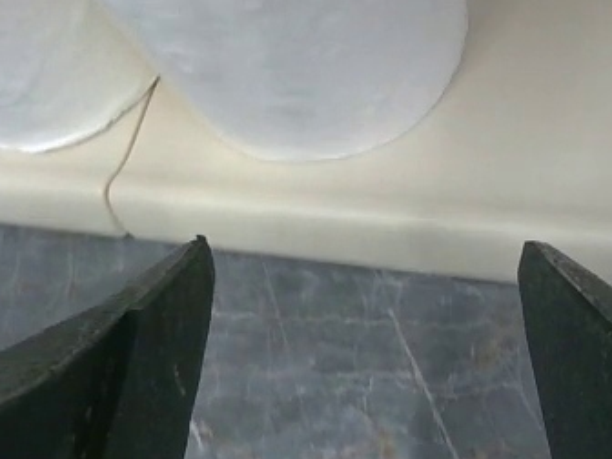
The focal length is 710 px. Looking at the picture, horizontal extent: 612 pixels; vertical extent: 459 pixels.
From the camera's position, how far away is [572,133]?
21.9 centimetres

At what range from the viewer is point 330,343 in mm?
248

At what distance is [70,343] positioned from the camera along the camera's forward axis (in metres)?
0.098

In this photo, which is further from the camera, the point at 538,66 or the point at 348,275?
the point at 348,275

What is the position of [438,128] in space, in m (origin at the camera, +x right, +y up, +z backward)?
(0.045, 0.034, -0.236)

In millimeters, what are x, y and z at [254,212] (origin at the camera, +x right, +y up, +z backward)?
(-17, 6, -248)

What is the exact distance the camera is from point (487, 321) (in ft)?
0.763

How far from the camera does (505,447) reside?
21.7 cm

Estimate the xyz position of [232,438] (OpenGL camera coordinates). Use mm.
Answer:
(-24, -69, -248)

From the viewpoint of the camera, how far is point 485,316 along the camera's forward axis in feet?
0.766

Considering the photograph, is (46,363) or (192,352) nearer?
(46,363)

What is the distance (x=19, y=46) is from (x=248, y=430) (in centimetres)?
14.9

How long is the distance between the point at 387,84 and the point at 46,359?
0.150 meters

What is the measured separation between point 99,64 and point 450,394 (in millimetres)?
169

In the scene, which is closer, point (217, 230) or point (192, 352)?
point (192, 352)

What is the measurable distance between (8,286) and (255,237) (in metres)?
0.116

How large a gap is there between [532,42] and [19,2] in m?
0.170

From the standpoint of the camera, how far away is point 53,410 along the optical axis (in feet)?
0.259

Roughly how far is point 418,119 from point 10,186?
16.4 centimetres

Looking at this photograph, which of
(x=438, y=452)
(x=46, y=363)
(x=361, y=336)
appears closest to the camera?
(x=46, y=363)

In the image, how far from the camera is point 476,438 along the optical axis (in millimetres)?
221

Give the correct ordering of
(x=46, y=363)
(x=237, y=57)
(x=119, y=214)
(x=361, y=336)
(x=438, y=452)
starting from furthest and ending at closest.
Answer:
(x=119, y=214), (x=361, y=336), (x=438, y=452), (x=237, y=57), (x=46, y=363)

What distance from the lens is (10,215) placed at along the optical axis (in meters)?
0.305
